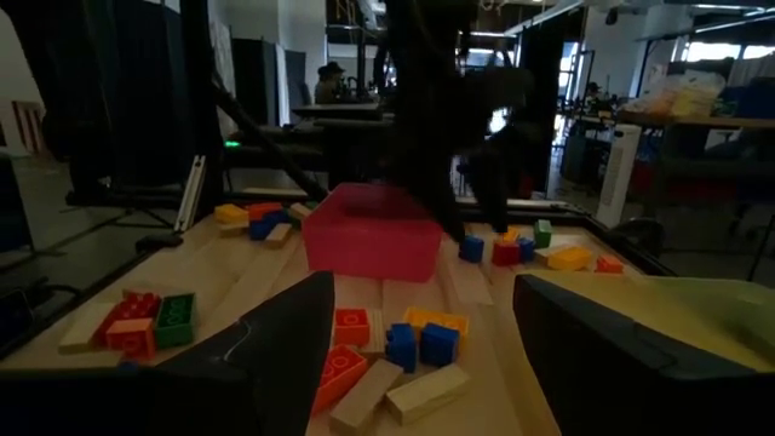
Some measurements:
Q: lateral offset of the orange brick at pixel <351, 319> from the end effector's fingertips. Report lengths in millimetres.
Close to 49 millimetres left.

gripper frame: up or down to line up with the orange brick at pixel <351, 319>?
The gripper should go down.

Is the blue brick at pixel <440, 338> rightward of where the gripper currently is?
yes

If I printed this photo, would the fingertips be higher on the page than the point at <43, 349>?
Yes.

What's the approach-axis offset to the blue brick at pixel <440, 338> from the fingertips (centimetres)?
About 19.6 centimetres along the axis.

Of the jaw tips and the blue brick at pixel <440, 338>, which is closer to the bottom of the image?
The blue brick at pixel <440, 338> is closer to the bottom edge than the jaw tips.

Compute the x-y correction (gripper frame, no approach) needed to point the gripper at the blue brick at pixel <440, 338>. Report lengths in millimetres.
The gripper should go 32 millimetres right and 166 millimetres down.

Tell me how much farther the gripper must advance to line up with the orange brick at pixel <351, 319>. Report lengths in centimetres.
About 21.6 centimetres, forward only.

